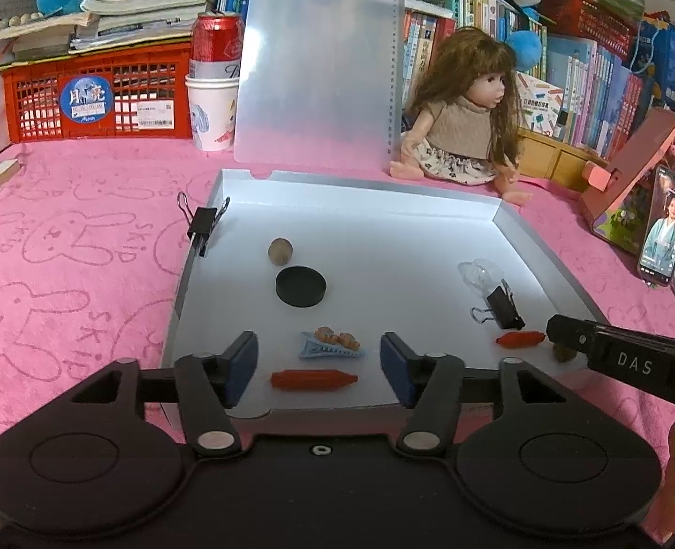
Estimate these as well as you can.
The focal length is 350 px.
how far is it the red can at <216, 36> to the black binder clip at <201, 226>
About 10.6 inches
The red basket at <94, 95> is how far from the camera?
About 15.3 inches
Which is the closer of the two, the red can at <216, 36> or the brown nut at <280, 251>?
The brown nut
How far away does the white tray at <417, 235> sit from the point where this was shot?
About 12.7 inches
